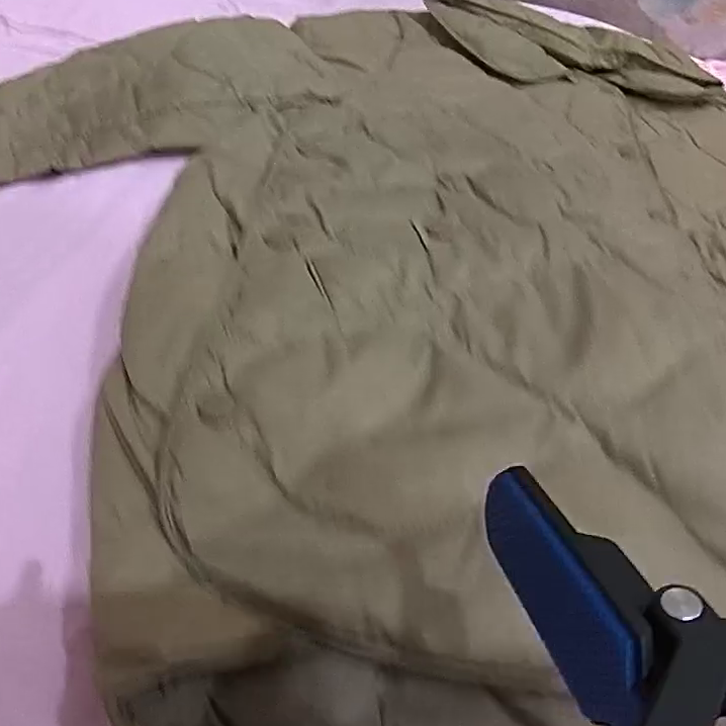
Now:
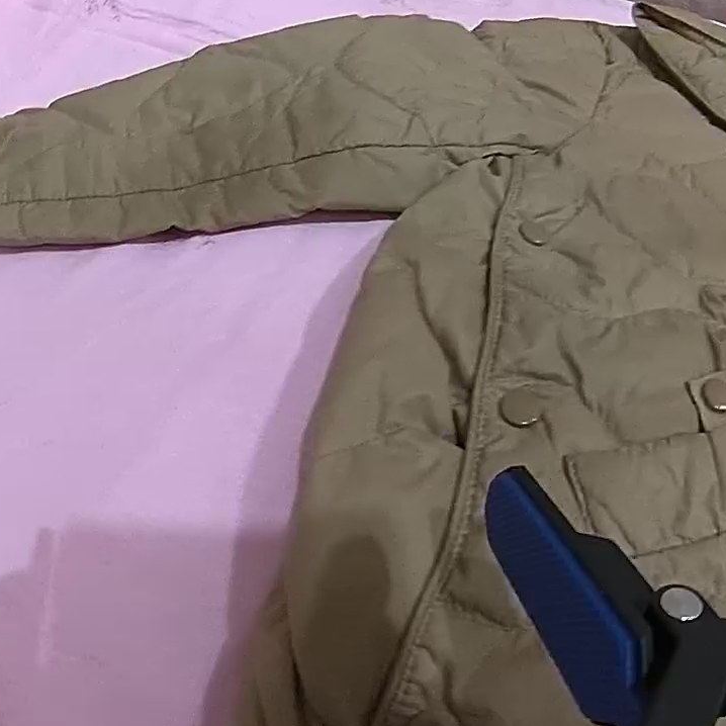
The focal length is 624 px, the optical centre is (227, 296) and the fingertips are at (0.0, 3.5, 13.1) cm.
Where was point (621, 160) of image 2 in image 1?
[396, 103]
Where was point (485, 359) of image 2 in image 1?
[255, 215]
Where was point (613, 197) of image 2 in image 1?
[380, 125]
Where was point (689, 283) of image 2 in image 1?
[431, 171]
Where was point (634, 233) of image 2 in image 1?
[390, 144]
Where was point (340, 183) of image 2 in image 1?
[168, 130]
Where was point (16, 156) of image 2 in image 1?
out of view
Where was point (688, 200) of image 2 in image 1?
[448, 125]
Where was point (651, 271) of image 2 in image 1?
[399, 166]
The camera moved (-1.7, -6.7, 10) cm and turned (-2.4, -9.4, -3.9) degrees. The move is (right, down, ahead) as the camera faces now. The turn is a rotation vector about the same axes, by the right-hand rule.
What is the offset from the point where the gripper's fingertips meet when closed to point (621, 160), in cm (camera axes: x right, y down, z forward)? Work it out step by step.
Match in image 1: (396, 103)
Lens distortion: too large to triangulate
Depth ≈ 26.9 cm
Right of the camera ≈ 20.3 cm
Down from the camera ≈ -7.0 cm
From the fingertips = (right, down, depth) − fingertips = (20.3, -7.0, 26.9) − (0.0, 3.5, 13.1) = (20.3, -10.5, 13.8) cm
Between the fingers? no
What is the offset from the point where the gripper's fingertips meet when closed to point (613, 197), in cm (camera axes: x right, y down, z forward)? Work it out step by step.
Match in image 1: (380, 125)
Lens distortion: too large to triangulate
Depth ≈ 24.1 cm
Right of the camera ≈ 17.5 cm
Down from the camera ≈ -4.5 cm
From the fingertips = (right, down, depth) − fingertips = (17.5, -4.5, 24.1) − (0.0, 3.5, 13.1) = (17.5, -8.0, 11.0) cm
Between the fingers? no
